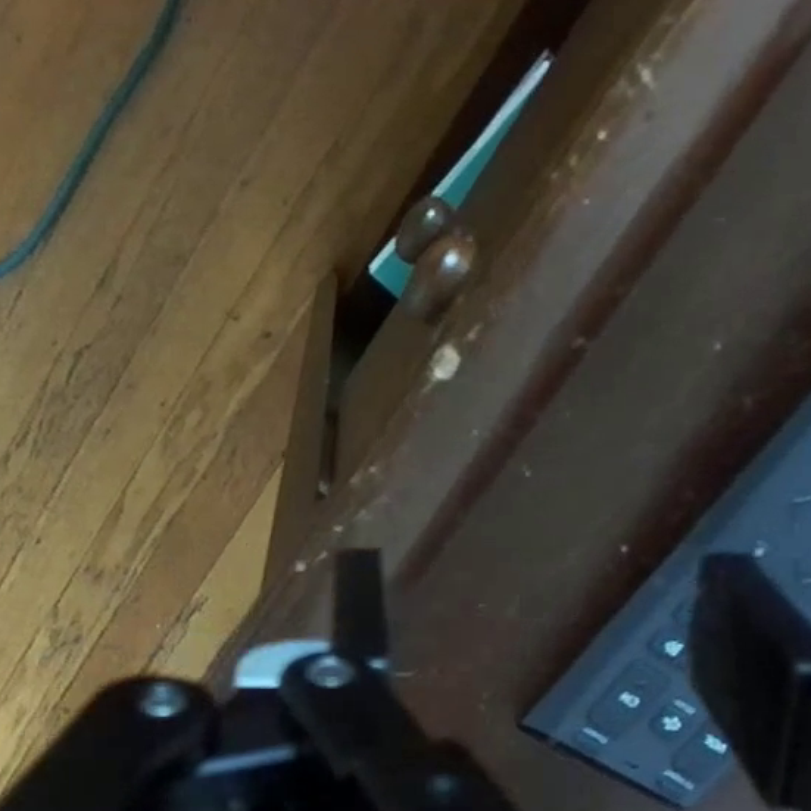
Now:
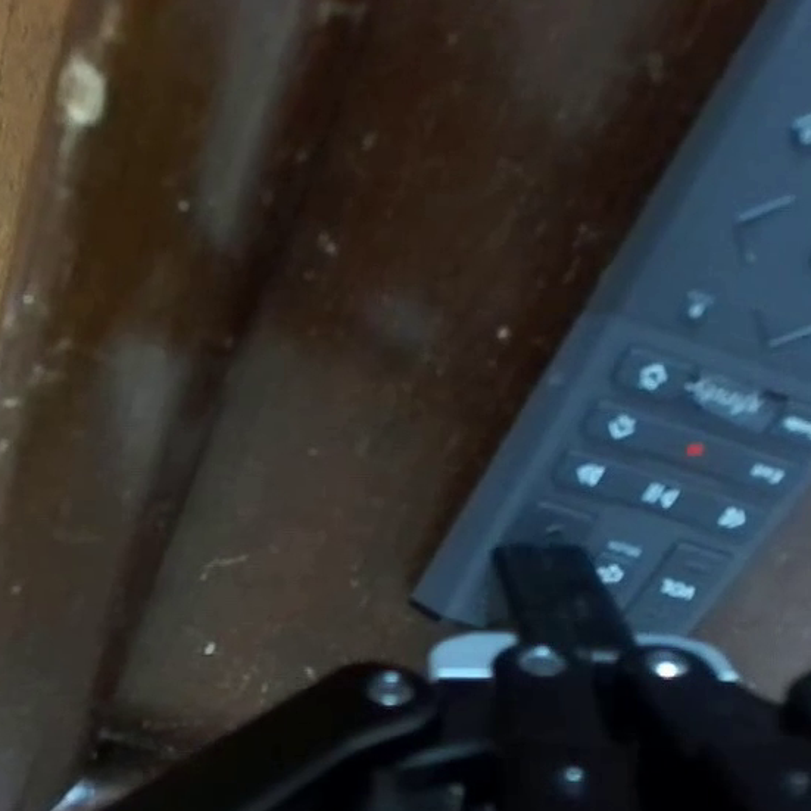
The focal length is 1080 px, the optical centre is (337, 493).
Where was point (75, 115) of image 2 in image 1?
[437, 374]
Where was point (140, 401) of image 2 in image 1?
[403, 544]
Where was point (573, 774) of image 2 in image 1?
on the gripper
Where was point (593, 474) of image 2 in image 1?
[675, 649]
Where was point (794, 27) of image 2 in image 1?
out of view
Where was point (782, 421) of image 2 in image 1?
hidden
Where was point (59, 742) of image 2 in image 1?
hidden
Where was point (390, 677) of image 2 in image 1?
on the gripper
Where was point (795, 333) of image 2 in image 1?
out of view
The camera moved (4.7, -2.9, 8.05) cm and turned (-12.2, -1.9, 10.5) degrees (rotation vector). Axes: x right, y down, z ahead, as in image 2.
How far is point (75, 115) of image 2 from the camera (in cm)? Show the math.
Same point in image 1: (437, 374)
Lens distortion: small
Corrected for the turn = (437, 374) rotated by (12.2, 1.9, -10.5) degrees = (433, 111)
Shift in x = 433 - 75 = 358 px
Pixels from centre = 433 - 337 = 96 px
Depth = (focal length × move right - pixels from centre × move ahead) / shift = (1080 × 4.7 - 96 × 8.05) / 358 = (5076 - 772.8) / 358 = 4303.2 / 358 = 12.0 cm
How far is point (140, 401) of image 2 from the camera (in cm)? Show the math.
Same point in image 1: (403, 544)
Lens distortion: small
Corrected for the turn = (403, 544) rotated by (12.2, 1.9, -10.5) degrees = (427, 297)
Shift in x = 427 - 140 = 287 px
Pixels from centre = 427 - 337 = 90 px
Depth = (focal length × move right - pixels from centre × move ahead) / shift = (1080 × 4.7 - 90 × 8.05) / 287 = (5076 - 724.5) / 287 = 4351.5 / 287 = 15.2 cm
